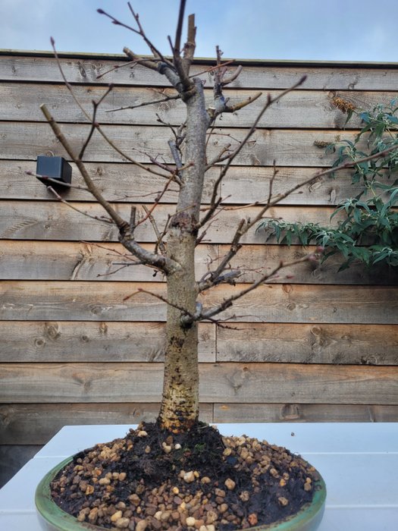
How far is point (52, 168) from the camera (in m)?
1.750
